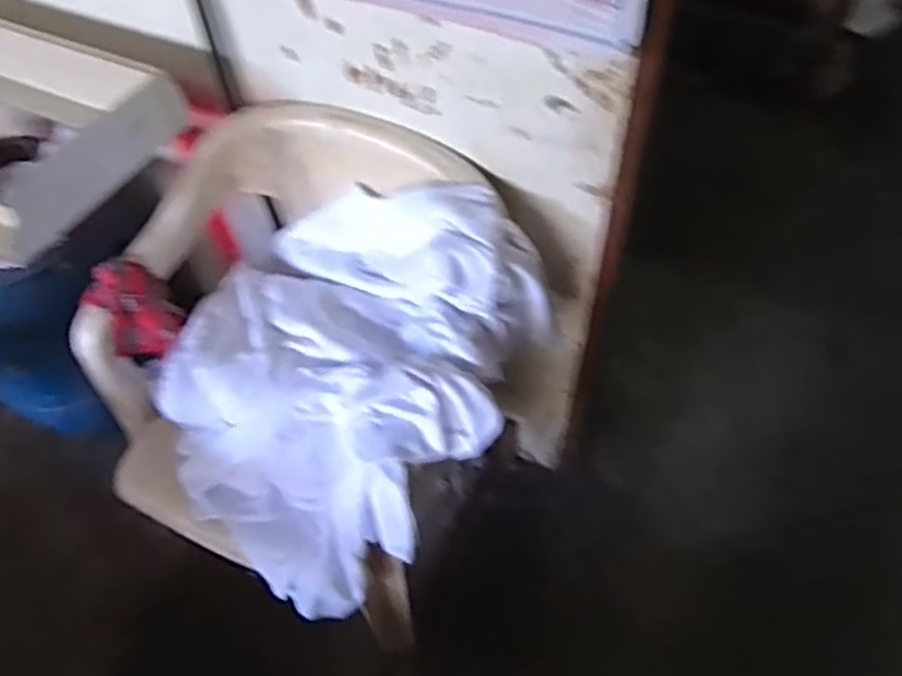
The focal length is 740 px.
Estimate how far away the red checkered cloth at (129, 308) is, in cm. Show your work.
Endpoints: (99, 264), (164, 355)
Real span ≈ 16.6 cm
Span in the image = sqrt((164 - 99)^2 + (355 - 264)^2) = 112 px
Distance = focal length * real span / span in the image = 740 * 16.6 / 112 = 109.7 cm
